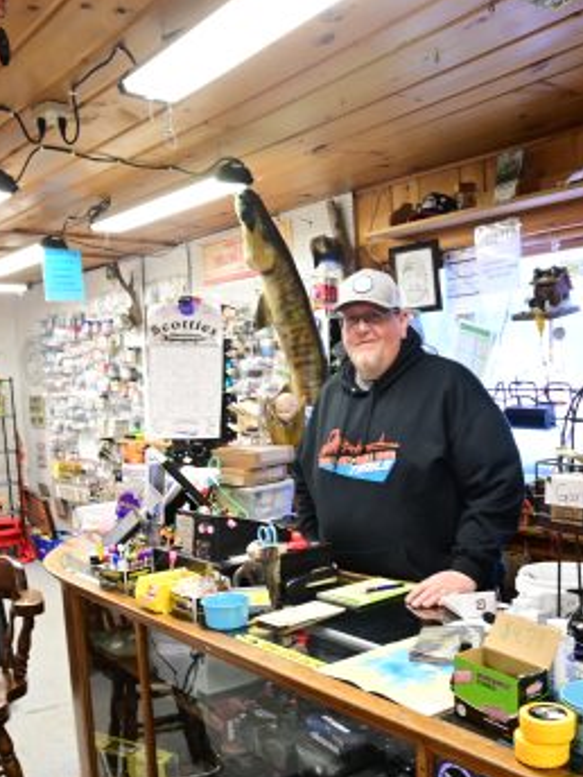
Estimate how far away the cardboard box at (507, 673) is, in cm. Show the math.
Edge pixels: (504, 612), (504, 734)
Actual size ≈ 20.3 cm
Size in pixels = 734 - 612 = 122 px
Focal length ≈ 790 px
Distance from the camera = focal length * actual size / size in pixels = 790 * 20.3 / 122 = 131.5 cm
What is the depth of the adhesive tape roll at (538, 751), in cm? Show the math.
Edge pixels: (513, 746), (570, 759)
Actual size ≈ 8.7 cm
Size in pixels = sqrt((570 - 513)^2 + (759 - 746)^2) = 58 px
Distance from the camera = focal length * actual size / size in pixels = 790 * 8.7 / 58 = 118.5 cm
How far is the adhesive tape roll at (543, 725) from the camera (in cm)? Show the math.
Edge pixels: (517, 722), (577, 722)
Actual size ≈ 8.9 cm
Size in pixels = 577 - 517 = 60 px
Distance from the camera = focal length * actual size / size in pixels = 790 * 8.9 / 60 = 117.2 cm
